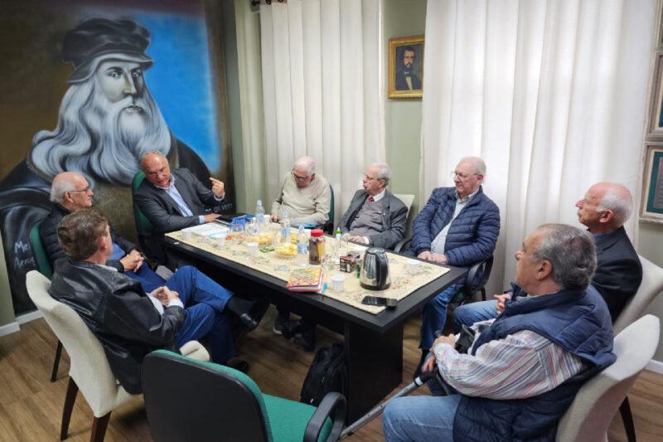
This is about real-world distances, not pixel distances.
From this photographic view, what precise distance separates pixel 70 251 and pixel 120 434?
1.02 metres

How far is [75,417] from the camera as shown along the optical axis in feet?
7.54

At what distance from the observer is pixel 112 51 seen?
357 cm

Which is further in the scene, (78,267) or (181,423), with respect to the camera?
(78,267)

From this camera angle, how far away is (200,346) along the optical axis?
2.04 metres

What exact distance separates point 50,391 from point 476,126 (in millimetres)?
3042

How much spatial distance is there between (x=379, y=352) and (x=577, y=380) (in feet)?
3.71

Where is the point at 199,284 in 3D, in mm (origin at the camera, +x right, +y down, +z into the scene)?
(-732, 349, 2469)

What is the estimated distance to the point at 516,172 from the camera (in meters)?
2.77

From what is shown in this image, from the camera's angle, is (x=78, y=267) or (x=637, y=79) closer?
(x=78, y=267)

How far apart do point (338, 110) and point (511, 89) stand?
1.40m

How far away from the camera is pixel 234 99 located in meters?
4.41

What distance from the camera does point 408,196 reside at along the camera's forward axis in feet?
11.1

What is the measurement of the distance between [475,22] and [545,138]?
86 centimetres

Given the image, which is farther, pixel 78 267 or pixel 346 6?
pixel 346 6

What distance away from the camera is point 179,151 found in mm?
4086

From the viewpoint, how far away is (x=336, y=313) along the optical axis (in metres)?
1.88

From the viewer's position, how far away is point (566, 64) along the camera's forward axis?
250 cm

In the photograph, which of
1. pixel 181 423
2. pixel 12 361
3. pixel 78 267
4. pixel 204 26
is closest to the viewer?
pixel 181 423

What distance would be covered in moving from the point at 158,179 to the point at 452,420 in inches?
103

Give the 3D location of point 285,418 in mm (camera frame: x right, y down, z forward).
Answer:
(-162, 695, 1569)

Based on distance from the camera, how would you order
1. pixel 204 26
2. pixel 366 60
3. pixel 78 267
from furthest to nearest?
pixel 204 26, pixel 366 60, pixel 78 267

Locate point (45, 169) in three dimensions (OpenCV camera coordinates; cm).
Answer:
(-212, -38, 329)
